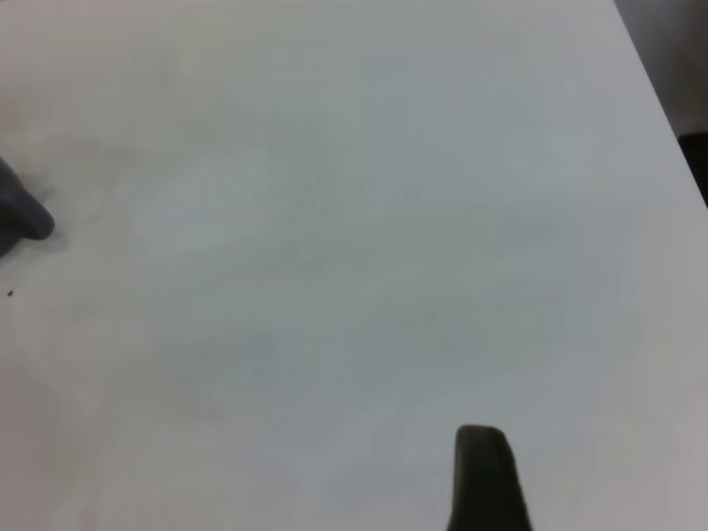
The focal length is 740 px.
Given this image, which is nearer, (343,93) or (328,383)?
(328,383)

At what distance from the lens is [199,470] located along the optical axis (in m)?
0.468

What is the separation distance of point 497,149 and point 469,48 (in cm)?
11.1

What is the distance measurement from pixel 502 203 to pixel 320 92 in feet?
0.601

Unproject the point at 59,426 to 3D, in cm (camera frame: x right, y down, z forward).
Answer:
(-19.3, 10.6, 49.0)

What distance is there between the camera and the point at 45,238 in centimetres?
56.6

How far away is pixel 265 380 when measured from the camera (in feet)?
1.623

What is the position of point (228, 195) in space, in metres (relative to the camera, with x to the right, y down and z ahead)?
(-0.097, -0.054, 0.575)

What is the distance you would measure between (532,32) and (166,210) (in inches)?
13.40

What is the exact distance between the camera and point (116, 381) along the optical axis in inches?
19.80

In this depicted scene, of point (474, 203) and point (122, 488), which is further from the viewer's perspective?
point (474, 203)

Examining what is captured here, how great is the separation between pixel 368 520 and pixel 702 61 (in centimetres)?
81.4

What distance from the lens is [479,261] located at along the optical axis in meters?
0.528

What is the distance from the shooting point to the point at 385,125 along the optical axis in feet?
1.965

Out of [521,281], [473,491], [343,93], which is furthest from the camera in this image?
[343,93]

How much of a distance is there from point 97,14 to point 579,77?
0.433 meters

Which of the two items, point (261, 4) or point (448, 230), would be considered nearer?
point (448, 230)

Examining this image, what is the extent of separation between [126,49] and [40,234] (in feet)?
0.668

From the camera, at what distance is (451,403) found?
477mm

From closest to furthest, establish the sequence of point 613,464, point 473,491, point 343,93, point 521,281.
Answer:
point 473,491
point 613,464
point 521,281
point 343,93

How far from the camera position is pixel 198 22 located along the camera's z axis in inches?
26.57

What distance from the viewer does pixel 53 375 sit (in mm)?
508

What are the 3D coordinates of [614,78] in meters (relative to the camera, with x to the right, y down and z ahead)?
(0.209, -0.150, 0.604)
